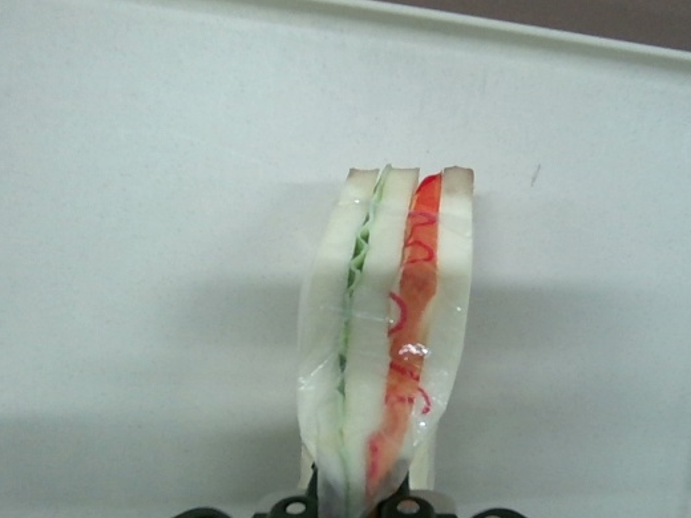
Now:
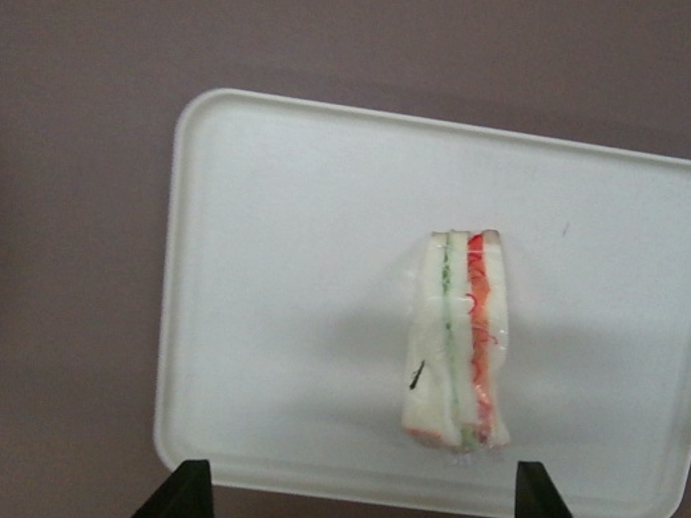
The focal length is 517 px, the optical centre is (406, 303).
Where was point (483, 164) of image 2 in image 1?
[401, 71]
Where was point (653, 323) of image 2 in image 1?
[667, 310]
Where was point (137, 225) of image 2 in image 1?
out of view
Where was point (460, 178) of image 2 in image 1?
[366, 96]
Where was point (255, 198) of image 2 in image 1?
[16, 139]
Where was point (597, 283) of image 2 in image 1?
[586, 255]
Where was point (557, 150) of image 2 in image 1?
[517, 47]
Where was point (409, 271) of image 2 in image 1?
[295, 251]
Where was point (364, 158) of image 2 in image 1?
[203, 66]
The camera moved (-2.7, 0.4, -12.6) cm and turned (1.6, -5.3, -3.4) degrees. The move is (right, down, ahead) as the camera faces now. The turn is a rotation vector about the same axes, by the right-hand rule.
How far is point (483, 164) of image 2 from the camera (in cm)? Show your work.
Same point in image 1: (401, 71)
Lens distortion: small
With the camera's turn undone = (401, 71) rotated by (-1.6, 5.3, 3.4) degrees = (462, 89)
Disparity in y = 89 - 164 = -75 px
Pixels from centre = 89 - 303 = -214 px
Depth = (focal length · move down - pixels from centre · move ahead) / disparity = (517 · 0.4 - (-214) · (-12.6)) / (-75) = (206.8 - 2696.4) / (-75) = -2489.6 / (-75) = 33.2 cm
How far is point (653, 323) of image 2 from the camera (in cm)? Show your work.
Same point in image 1: (667, 310)
Lens distortion: small
With the camera's turn undone = (667, 310) rotated by (-1.6, 5.3, 3.4) degrees = (729, 343)
Disparity in x = 729 - 653 = 76 px
Pixels from centre = 729 - 406 = 323 px
Depth = (focal length · move right - pixels from centre · move ahead) / disparity = (517 · (-2.7) - 323 · (-12.6)) / 76 = (-1395.9 - (-4069.8)) / 76 = 2673.9 / 76 = 35.2 cm
